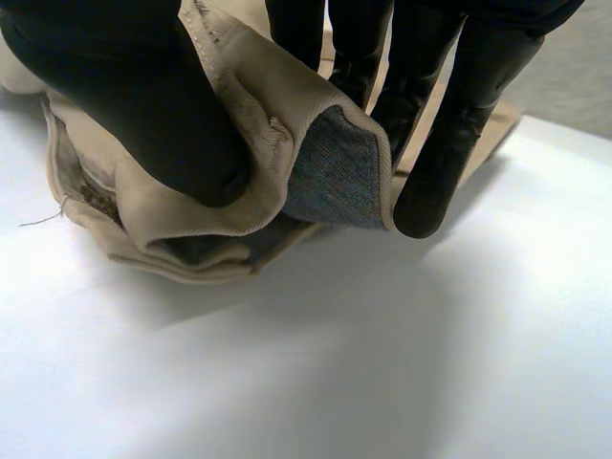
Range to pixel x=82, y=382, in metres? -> Close to 0.164 m.
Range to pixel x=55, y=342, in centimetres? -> I'd say 17.6 cm.
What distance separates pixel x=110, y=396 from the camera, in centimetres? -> It's about 16.0 cm away.
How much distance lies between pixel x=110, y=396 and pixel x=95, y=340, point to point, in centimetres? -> The distance is about 3.0 cm.
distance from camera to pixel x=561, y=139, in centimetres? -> Around 44.7 cm.
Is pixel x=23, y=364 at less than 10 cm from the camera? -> no
